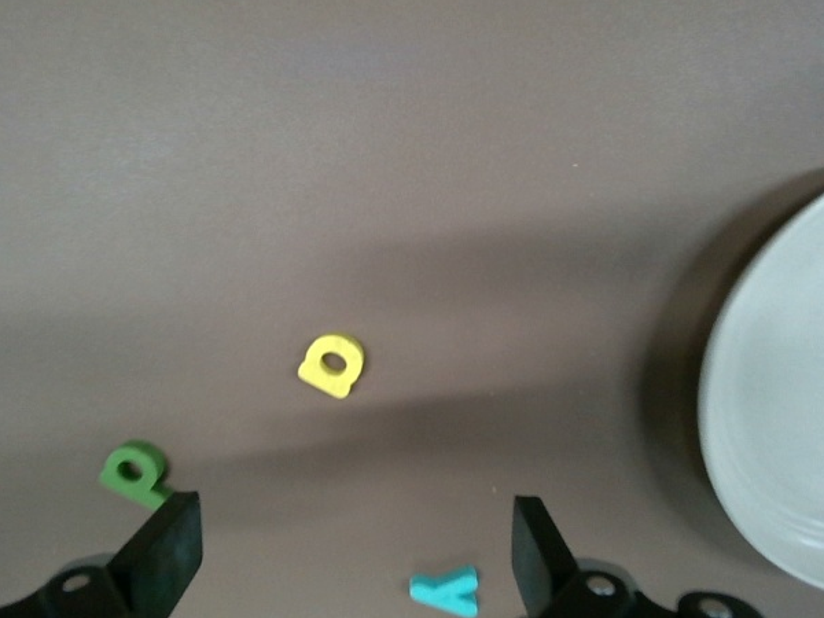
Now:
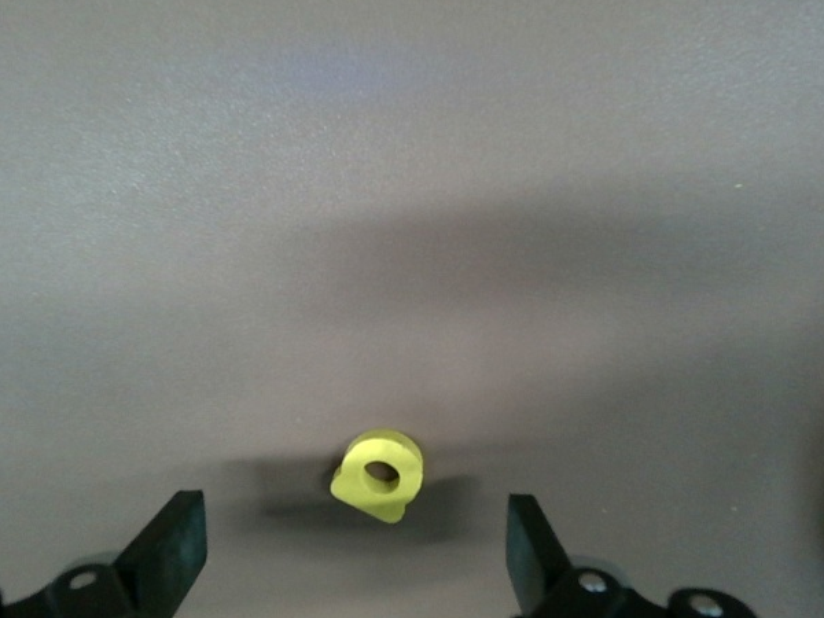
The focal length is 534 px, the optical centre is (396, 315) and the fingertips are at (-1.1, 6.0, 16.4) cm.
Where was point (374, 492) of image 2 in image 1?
[329, 375]
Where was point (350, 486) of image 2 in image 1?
[312, 371]
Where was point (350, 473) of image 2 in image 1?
[312, 360]
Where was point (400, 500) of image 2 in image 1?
[346, 381]
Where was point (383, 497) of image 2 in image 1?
[335, 379]
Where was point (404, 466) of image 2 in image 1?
[349, 356]
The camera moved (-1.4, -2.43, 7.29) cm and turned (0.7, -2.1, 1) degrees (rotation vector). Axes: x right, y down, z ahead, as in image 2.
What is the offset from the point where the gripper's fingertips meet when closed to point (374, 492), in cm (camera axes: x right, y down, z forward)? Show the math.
In image 1: (329, 375)
Lens distortion: small
With the camera's turn undone = (329, 375) rotated by (-0.7, 2.1, -1) degrees = (350, 382)
Disparity in y = 382 - 492 = -110 px
Pixels from centre = 382 - 315 = 67 px
Depth = (focal length · move down - pixels from centre · move ahead) / disparity = (534 · (-2.43) - 67 · 7.29) / (-110) = (-1297.62 - 488.43) / (-110) = -1786.05 / (-110) = 16.2 cm
Right of the camera = (x - centre x) · depth / focal length = (374 - 396) · 16.2 / 534 = -0.7 cm
Down from the camera = (y - centre y) · depth / focal length = (492 - 315) · 16.2 / 534 = 5.4 cm
From the fingertips = (right, down, depth) - fingertips = (-0.7, 5.4, 16.2) - (-1.1, 6.0, 16.4) = (0.4, -0.6, -0.2) cm
Would closing now pinch that exact spot? yes
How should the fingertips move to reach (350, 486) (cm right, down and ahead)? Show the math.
In image 1: (312, 371)
Lens distortion: small
With the camera's turn undone = (312, 371) rotated by (-0.7, 2.1, -1) degrees = (333, 379)
Disparity in y = 379 - 486 = -107 px
Pixels from centre = 379 - 315 = 64 px
Depth = (focal length · move down - pixels from centre · move ahead) / disparity = (534 · (-2.43) - 64 · 7.29) / (-107) = (-1297.62 - 466.56) / (-107) = -1764.18 / (-107) = 16.5 cm
Right of the camera = (x - centre x) · depth / focal length = (350 - 396) · 16.5 / 534 = -1.4 cm
Down from the camera = (y - centre y) · depth / focal length = (486 - 315) · 16.5 / 534 = 5.3 cm
From the fingertips = (right, down, depth) - fingertips = (-1.4, 5.3, 16.5) - (-1.1, 6.0, 16.4) = (-0.3, -0.7, 0.1) cm
Would closing now pinch that exact spot? yes
